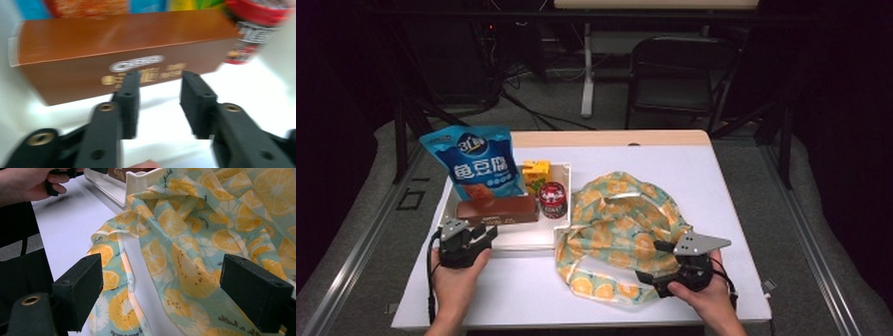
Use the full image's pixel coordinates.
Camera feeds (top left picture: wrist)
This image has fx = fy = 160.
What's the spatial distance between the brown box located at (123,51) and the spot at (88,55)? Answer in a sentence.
A string stretched from the brown box located at (123,51) to the spot at (88,55) would measure 2.5 centimetres.

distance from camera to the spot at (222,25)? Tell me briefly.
The spot at (222,25) sits 16.0 centimetres from the camera.

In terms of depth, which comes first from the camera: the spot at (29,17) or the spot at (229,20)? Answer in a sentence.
Weighing the spot at (29,17) against the spot at (229,20) for camera distance, the nearer is the spot at (29,17).

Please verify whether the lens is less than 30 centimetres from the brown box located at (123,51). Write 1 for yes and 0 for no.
1

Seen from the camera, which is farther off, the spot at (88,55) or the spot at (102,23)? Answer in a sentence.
Of the spot at (88,55) and the spot at (102,23), the camera is farther from the spot at (102,23).

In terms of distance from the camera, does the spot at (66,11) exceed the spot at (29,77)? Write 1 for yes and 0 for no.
1

